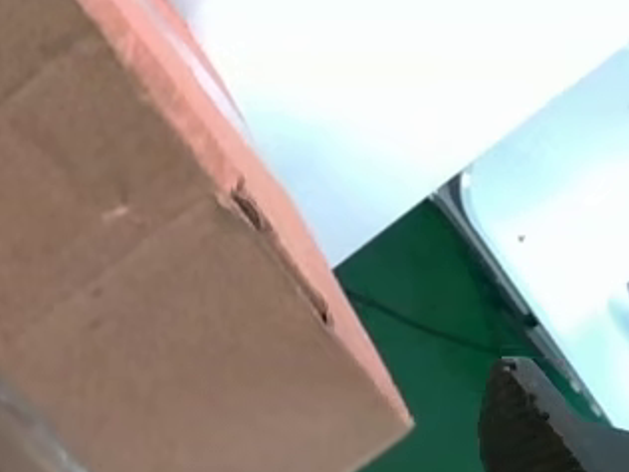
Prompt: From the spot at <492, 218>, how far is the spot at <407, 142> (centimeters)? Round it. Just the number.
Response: 44

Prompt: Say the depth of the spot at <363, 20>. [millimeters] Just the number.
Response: 409

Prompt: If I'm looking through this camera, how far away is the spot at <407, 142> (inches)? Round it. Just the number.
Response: 17

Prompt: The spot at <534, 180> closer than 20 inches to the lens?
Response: no

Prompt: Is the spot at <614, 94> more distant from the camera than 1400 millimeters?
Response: no

